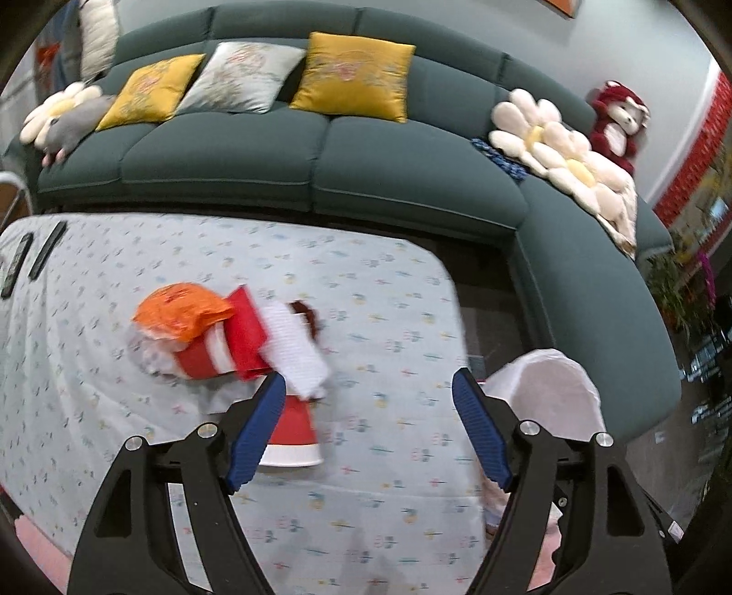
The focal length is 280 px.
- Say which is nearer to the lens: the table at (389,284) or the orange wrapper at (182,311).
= orange wrapper
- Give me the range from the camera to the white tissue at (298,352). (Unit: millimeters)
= 262
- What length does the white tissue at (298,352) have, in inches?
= 4.0
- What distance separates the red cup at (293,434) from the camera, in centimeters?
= 23.1
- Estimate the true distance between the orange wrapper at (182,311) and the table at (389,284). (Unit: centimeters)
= 27.3
